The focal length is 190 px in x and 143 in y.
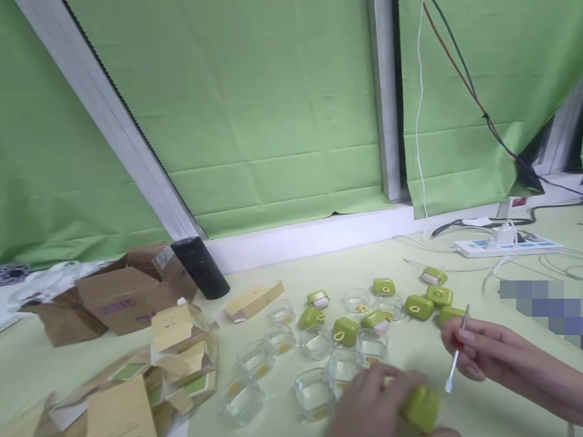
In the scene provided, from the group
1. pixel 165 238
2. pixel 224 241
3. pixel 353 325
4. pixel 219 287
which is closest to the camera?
pixel 353 325

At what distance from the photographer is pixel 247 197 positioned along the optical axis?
2.191ft

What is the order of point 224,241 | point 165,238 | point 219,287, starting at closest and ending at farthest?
point 219,287
point 224,241
point 165,238

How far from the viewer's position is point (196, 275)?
529 millimetres

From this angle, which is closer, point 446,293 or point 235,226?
point 446,293

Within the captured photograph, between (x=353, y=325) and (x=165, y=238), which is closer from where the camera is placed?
(x=353, y=325)

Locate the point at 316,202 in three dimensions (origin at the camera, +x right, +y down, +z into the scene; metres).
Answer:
(0.095, -0.079, 0.699)

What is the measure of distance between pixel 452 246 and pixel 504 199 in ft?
1.280

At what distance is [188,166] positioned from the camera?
61.4cm

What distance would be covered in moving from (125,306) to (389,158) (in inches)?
35.40

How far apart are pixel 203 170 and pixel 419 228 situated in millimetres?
775

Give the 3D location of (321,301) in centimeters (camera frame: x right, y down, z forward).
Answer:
(6.7, 23.9, 41.9)

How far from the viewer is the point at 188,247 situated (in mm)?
503

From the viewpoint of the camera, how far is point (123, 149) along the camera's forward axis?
0.571 meters

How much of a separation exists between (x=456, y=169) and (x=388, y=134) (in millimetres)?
318

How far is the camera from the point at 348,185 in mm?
683

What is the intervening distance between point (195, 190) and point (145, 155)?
6.49 inches

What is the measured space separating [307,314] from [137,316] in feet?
1.319

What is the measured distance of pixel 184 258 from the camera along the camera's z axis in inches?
19.94

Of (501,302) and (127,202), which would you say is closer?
(501,302)

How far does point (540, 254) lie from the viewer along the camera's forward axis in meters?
0.406

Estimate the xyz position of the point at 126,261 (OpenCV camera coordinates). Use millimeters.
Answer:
(-460, 161, 615)

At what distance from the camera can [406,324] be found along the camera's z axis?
34.0 cm
